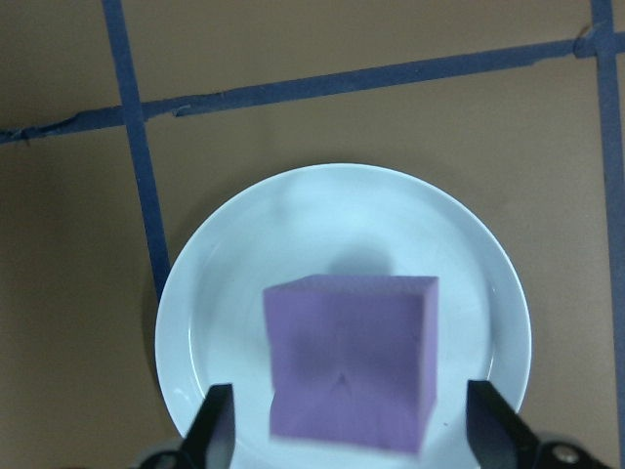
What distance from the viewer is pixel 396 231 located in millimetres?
233

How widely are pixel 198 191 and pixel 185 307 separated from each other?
0.061 m

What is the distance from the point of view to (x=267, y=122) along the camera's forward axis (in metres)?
0.234

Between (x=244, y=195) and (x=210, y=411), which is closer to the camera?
(x=210, y=411)

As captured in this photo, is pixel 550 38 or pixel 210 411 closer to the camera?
pixel 210 411

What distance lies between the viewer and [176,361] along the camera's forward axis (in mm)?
237

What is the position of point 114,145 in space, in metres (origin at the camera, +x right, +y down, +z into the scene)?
(-0.106, -0.047, 0.237)

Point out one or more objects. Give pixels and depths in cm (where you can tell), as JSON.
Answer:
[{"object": "purple block", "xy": [352, 365]}, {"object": "light blue plate", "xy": [224, 293], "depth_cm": 23.9}]

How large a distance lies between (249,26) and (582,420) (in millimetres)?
275

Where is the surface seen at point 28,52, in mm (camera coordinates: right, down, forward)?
(-149, -94, 233)

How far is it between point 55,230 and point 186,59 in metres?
0.115

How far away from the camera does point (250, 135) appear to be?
0.770ft

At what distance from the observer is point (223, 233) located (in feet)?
0.759

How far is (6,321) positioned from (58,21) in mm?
164

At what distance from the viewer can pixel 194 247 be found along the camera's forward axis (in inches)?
9.03

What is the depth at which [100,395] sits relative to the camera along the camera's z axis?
255mm

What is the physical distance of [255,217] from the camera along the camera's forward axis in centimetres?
23.2
